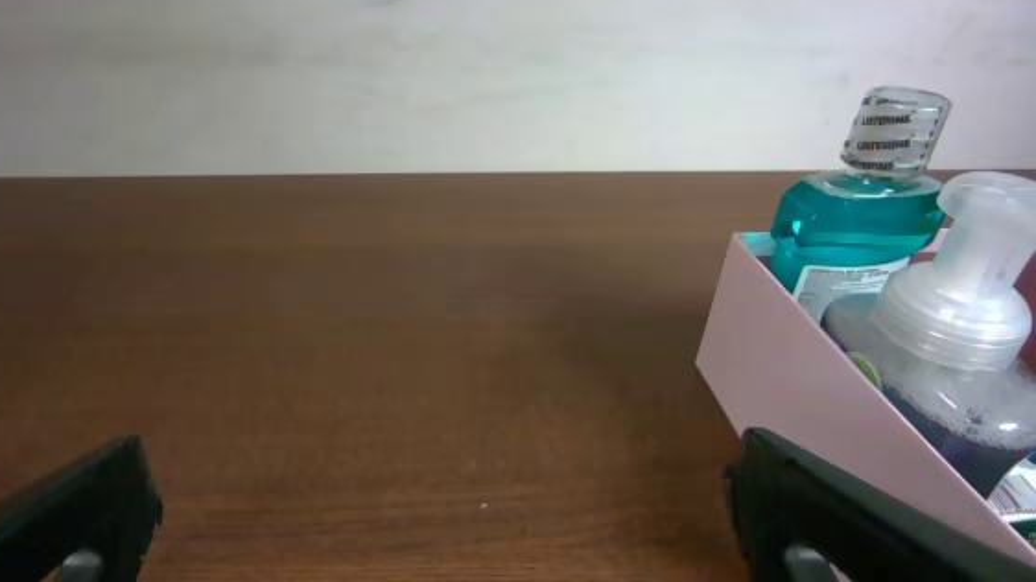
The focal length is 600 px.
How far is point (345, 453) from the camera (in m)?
0.309
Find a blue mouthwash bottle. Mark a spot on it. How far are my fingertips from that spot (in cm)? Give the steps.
Where the fingertips would meet: at (442, 463), depth ≈ 9.5 cm
Blue mouthwash bottle: at (858, 220), depth ≈ 27.5 cm
Ahead = object depth − fingertip depth = 27.5 − 9.5 = 18.0 cm
Right of the fingertips ≈ 19.0 cm
Down from the fingertips ≈ -4.8 cm
Straight-line distance = √(ahead² + right² + down²) = √(18.0² + 19.0² + (-4.8)²) = 26.6 cm
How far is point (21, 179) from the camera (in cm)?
60.7
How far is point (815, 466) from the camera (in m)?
0.077
